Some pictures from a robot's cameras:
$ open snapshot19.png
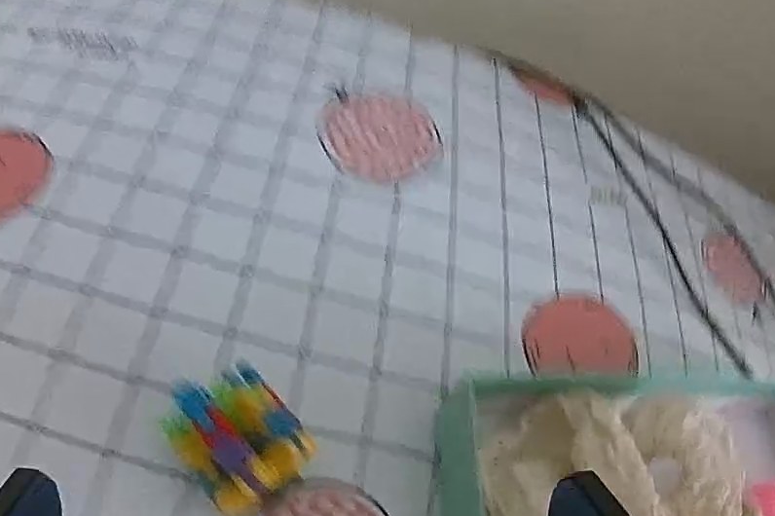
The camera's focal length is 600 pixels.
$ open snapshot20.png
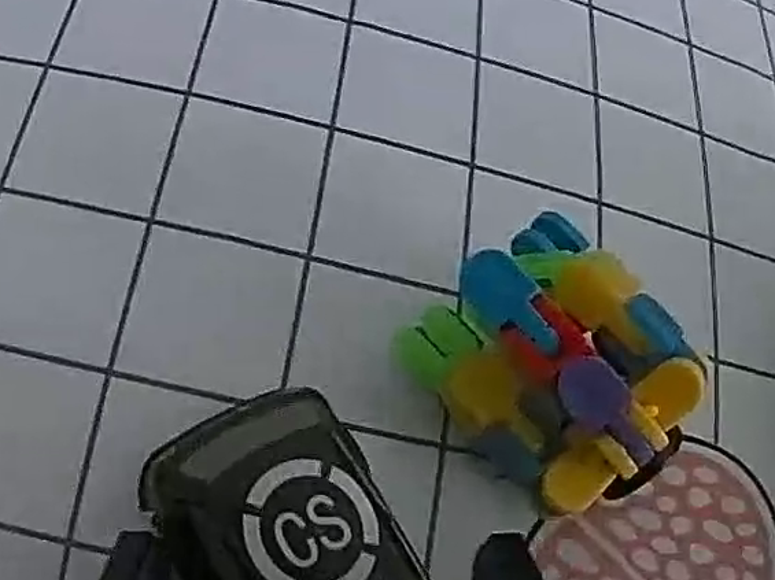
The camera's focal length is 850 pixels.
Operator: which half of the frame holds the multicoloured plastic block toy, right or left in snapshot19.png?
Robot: left
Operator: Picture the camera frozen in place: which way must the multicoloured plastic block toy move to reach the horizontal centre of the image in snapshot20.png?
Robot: left
